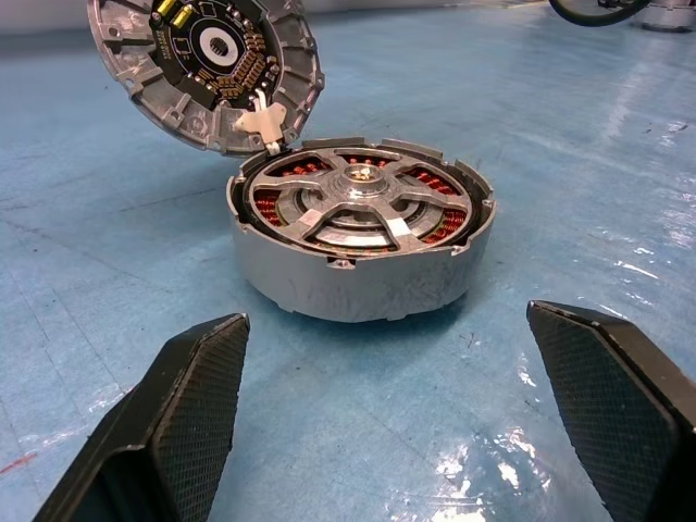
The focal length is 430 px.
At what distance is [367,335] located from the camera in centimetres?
13.9

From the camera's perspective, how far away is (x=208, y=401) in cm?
8.0

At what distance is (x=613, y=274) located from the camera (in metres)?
0.172

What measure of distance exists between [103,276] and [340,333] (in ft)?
0.297

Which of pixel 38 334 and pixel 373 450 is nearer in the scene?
pixel 373 450

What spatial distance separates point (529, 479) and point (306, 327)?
75 millimetres

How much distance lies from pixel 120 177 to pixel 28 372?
4.77 inches

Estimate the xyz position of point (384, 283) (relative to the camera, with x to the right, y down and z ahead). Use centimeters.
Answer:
(1.0, 0.6, 12.1)

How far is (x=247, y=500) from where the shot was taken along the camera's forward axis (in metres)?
0.097

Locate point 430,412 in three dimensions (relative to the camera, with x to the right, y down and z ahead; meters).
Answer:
(0.022, 0.041, 0.118)

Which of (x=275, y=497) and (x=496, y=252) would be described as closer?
(x=275, y=497)

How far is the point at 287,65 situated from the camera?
180mm

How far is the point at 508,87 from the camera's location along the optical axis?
14.57 inches

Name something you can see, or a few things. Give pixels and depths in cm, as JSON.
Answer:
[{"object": "motor housing", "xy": [359, 285], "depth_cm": 12.0}]

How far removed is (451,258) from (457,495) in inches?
2.42

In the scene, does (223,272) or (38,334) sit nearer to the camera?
(38,334)

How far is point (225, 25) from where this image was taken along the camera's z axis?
16.9cm

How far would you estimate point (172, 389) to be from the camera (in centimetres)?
6.9
